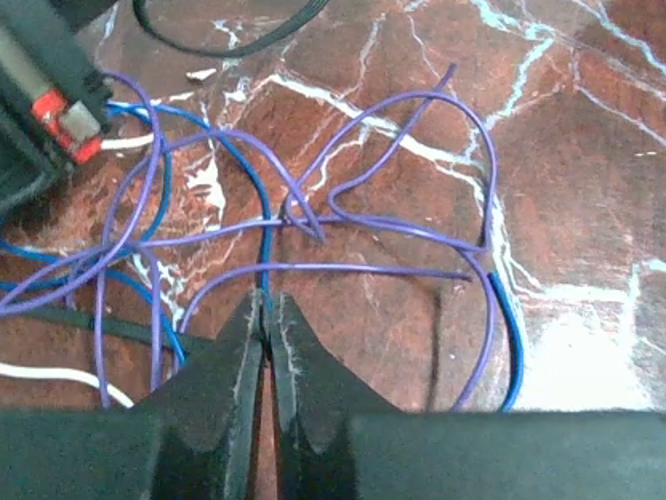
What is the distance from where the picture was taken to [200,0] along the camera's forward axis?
250mm

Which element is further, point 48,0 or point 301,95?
point 301,95

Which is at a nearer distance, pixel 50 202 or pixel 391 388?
pixel 391 388

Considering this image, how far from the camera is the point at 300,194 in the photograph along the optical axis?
7.93 inches

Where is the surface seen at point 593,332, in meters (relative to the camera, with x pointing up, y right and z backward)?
(-0.023, 0.073, -0.186)

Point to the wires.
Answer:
(308, 221)

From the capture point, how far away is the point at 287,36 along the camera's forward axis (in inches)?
9.44

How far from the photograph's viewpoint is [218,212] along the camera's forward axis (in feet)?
0.649

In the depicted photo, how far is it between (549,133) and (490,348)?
8.5 centimetres

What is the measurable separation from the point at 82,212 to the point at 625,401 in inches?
6.59

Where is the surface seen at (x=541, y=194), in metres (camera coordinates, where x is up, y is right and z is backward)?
(0.018, 0.067, -0.209)

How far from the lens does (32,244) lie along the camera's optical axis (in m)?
0.187

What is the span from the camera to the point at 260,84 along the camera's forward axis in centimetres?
22.7

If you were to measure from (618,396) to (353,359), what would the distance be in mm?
71

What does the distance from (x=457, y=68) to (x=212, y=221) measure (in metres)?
0.111

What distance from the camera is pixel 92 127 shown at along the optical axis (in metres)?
0.148

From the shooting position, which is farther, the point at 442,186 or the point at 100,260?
the point at 442,186

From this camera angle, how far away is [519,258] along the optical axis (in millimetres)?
196
